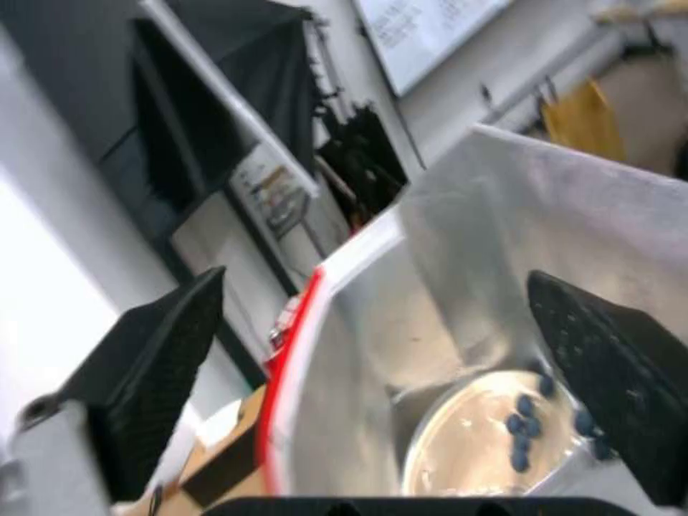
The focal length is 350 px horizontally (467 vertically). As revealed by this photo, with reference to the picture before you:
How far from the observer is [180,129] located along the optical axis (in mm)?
957

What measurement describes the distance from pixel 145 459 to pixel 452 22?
8.653ft

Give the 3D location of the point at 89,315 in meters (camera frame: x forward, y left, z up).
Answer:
(0.814, 0.604, -0.091)

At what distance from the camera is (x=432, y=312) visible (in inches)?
15.50

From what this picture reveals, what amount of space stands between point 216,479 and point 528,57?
2975 mm

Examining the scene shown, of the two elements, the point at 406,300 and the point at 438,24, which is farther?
the point at 438,24

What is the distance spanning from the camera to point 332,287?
0.364m

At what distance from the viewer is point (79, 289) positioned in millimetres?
792

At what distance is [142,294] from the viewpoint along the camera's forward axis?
0.879 metres

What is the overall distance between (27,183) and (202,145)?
15.88 inches

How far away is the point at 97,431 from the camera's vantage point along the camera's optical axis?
0.213 ft

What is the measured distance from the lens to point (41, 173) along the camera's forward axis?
2.512 ft

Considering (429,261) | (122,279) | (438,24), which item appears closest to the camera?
(429,261)

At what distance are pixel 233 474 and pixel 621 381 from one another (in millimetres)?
818

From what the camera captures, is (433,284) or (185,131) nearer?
(433,284)

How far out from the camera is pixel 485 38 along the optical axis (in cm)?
258.7

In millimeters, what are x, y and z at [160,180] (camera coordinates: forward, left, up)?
(860, 462, 155)

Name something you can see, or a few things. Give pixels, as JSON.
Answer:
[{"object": "takeout container", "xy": [495, 436]}]
